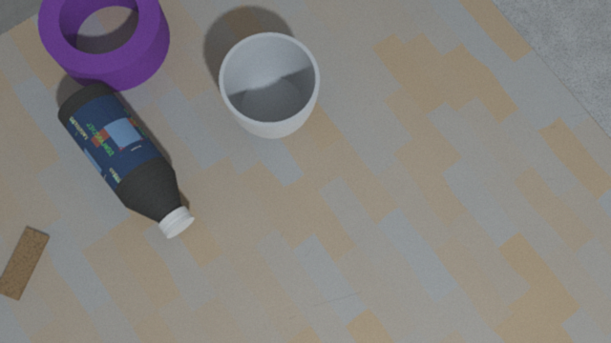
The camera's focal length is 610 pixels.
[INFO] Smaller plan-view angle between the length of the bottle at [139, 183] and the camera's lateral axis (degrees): 51
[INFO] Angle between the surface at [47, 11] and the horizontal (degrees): 0
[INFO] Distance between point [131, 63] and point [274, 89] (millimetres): 140
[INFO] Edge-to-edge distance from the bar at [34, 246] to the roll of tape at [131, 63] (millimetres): 149
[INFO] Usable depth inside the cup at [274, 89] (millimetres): 71
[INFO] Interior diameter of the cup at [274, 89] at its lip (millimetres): 82
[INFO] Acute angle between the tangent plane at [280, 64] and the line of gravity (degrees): 12
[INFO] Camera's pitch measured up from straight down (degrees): 14
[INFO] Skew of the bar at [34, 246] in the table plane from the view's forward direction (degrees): 18
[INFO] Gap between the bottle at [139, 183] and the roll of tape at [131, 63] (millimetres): 5
